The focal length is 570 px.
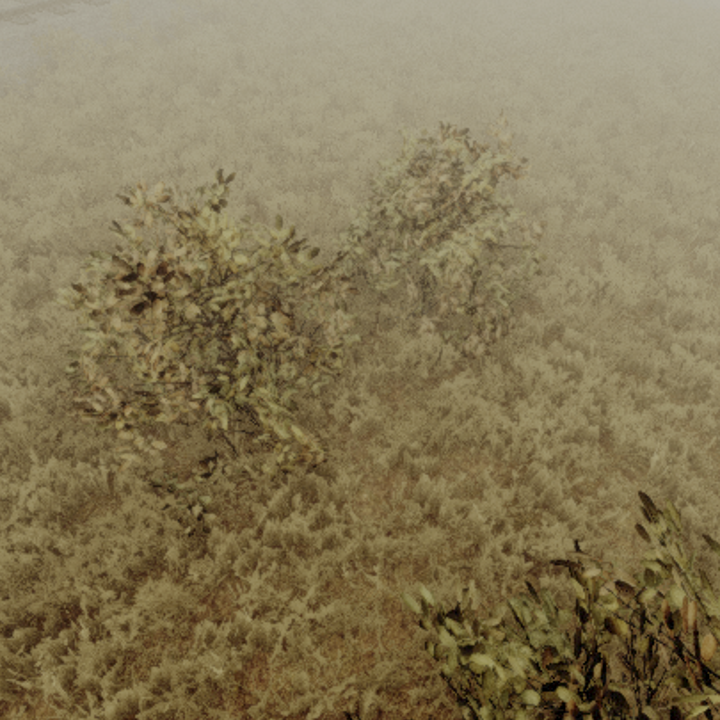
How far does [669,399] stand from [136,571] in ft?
19.1

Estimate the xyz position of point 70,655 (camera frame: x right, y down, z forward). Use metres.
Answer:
(-2.26, 2.30, 4.75)

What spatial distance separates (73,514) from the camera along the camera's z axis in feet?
18.1

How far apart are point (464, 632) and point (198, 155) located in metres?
8.16

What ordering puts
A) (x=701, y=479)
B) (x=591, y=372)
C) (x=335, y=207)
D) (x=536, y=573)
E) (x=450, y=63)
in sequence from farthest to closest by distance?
(x=450, y=63) → (x=335, y=207) → (x=591, y=372) → (x=701, y=479) → (x=536, y=573)

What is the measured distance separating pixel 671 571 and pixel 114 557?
4140 mm

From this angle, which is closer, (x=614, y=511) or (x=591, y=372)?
(x=614, y=511)

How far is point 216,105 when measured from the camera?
10378 mm

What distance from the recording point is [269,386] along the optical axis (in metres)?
4.73

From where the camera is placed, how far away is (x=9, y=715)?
449 centimetres

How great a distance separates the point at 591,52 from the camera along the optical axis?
14.3m

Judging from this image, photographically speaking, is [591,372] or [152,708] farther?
[591,372]

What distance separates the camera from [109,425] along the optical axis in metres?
4.59

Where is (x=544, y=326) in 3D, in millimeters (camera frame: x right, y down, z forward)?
(2349, -440, 7066)

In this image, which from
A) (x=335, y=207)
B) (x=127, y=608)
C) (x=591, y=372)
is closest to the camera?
(x=127, y=608)

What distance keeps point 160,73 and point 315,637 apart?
12.2 m

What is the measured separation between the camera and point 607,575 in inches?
107

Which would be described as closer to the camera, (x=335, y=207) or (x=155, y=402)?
(x=155, y=402)

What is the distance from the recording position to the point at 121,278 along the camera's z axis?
4.13m

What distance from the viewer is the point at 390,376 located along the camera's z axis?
6.58m

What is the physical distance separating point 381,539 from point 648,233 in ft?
19.8

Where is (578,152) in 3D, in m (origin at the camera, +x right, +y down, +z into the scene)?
(3.88, -3.68, 9.65)

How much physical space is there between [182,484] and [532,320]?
436 centimetres
